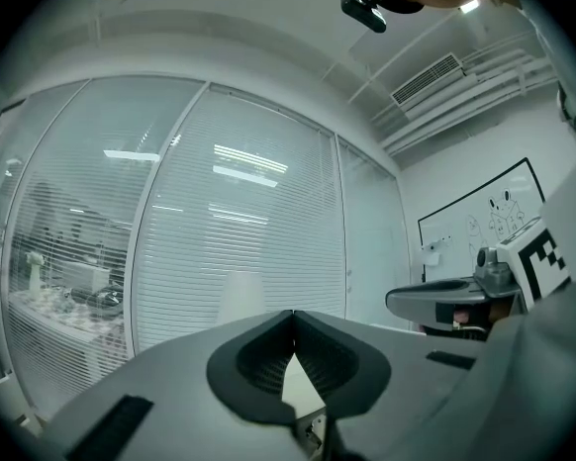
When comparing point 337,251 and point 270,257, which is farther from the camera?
point 337,251

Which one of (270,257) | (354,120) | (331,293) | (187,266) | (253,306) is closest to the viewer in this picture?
(253,306)

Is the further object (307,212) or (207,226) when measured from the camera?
(307,212)

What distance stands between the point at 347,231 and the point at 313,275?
16.24 inches

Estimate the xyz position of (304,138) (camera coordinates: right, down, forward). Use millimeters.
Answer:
(120, -710, 1043)

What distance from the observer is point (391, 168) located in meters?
1.660

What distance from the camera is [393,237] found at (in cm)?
127.7

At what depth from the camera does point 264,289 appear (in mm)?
652

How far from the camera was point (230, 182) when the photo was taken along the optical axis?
0.697 metres

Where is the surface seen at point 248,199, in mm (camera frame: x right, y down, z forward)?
(-193, -155, 722)

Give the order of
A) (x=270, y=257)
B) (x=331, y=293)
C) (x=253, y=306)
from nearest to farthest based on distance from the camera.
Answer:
(x=253, y=306), (x=270, y=257), (x=331, y=293)

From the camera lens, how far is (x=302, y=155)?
97.7 cm

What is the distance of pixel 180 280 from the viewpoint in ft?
1.655

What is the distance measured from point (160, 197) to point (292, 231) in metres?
0.647

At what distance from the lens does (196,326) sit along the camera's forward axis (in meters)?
0.481

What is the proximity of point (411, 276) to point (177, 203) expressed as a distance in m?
2.027

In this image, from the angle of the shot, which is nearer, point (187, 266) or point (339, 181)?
point (187, 266)

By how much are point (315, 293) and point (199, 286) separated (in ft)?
1.868

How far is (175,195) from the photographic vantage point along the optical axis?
0.565 meters

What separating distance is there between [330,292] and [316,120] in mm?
1408

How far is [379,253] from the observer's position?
1.103 m

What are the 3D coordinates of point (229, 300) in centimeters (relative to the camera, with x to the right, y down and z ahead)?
(-16.5, 19.2, 37.5)

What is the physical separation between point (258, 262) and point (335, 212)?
61.3 cm
